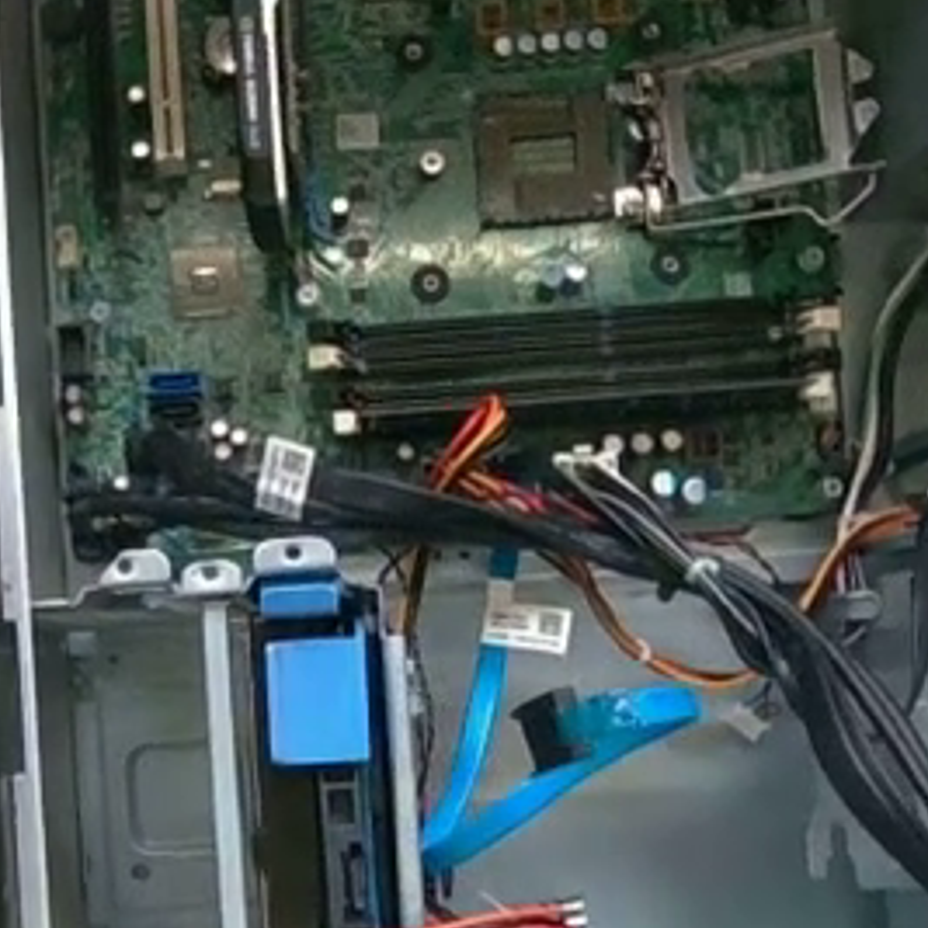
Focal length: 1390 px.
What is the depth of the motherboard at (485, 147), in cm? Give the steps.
True size ≈ 24.6 cm
Opposite edges: (46, 147), (853, 147)
Size in pixels = 853 - 46 = 807 px
Depth = focal length × true size / size in pixels = 1390 × 24.6 / 807 = 42.4 cm
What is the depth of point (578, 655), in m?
0.443
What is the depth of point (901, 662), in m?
0.382
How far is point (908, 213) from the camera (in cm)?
42.8
